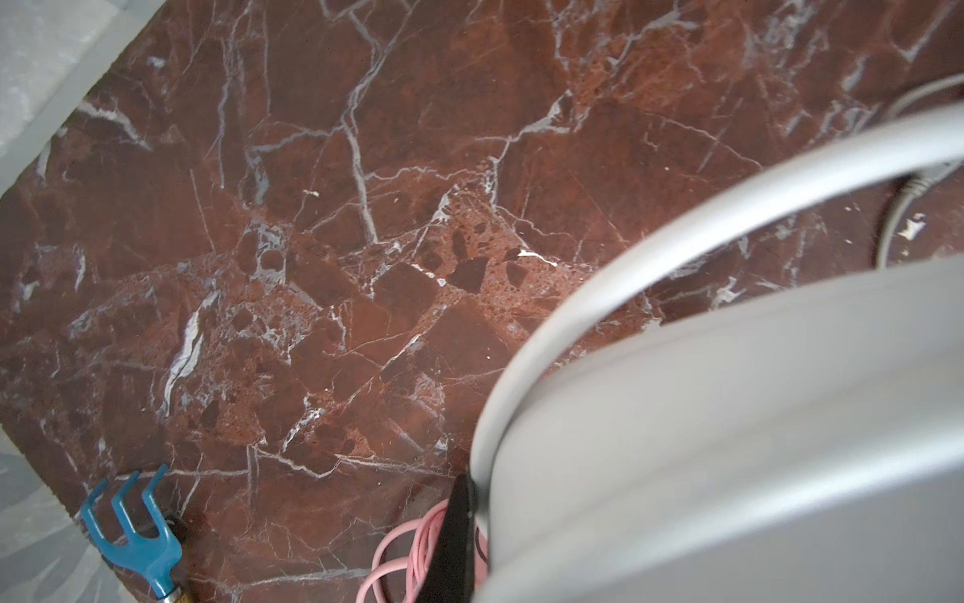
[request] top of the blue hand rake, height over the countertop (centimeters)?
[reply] Roughly 2.3cm
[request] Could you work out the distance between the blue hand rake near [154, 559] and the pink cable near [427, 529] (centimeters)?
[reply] Roughly 27.5cm
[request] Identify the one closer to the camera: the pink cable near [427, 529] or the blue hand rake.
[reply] The pink cable
